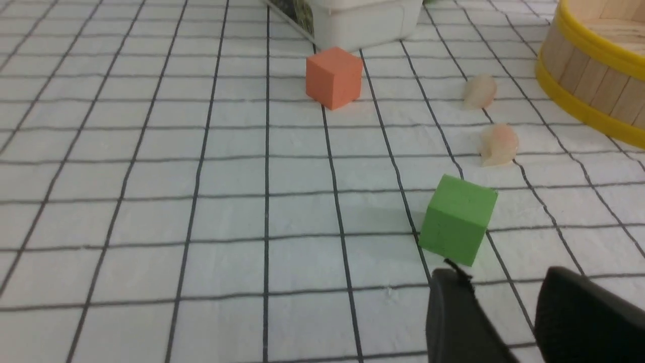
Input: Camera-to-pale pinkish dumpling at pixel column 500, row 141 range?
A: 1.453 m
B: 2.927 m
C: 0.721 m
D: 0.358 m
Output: D
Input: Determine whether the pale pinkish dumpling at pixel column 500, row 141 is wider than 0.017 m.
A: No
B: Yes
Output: B
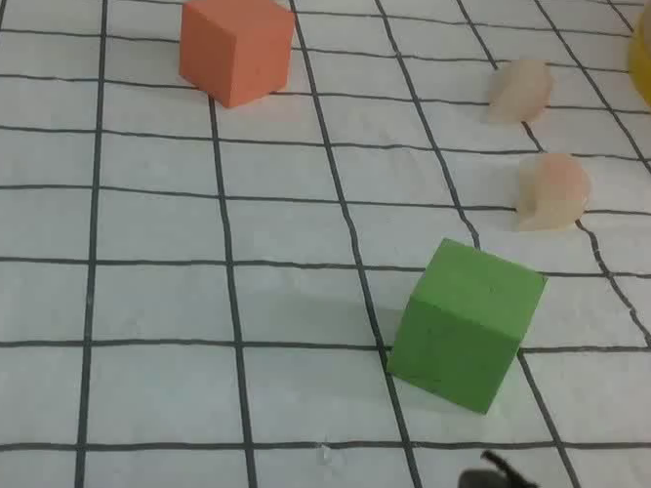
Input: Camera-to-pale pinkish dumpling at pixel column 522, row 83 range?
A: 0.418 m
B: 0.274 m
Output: A
